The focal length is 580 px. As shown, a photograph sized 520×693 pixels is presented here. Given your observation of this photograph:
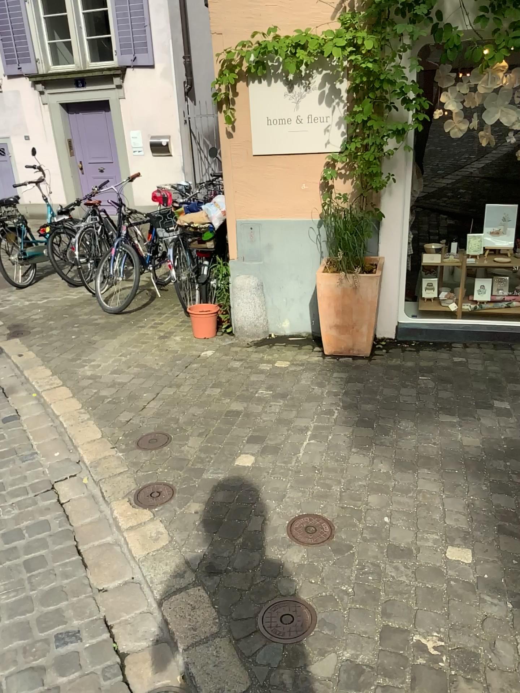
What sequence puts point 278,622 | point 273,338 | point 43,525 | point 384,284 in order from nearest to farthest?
point 278,622
point 43,525
point 384,284
point 273,338

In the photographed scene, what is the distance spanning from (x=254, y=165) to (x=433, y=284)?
5.54ft

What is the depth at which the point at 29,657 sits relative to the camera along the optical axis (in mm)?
1832

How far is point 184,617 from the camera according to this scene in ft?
6.18

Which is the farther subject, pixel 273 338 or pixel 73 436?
pixel 273 338

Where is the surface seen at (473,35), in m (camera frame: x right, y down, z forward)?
(1.26, -1.78, 3.37)

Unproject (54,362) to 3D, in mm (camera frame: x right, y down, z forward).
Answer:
(-1489, 173, 4191)

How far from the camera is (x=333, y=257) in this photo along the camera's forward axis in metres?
3.74

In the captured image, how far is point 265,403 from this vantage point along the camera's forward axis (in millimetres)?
3363

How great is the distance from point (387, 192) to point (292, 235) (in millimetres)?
732

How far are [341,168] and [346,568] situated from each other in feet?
9.05

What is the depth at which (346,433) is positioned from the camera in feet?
9.76

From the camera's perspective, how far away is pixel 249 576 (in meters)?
2.02

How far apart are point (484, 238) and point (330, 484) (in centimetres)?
261

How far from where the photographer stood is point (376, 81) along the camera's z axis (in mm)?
3512

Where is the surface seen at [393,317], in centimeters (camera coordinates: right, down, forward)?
(99, -16, 428)

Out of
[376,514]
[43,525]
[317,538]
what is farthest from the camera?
[43,525]

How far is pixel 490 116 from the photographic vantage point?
370cm

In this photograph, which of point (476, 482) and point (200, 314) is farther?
point (200, 314)

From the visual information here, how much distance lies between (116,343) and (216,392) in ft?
4.30

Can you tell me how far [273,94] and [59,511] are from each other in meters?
2.87

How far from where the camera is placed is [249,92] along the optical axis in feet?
12.6
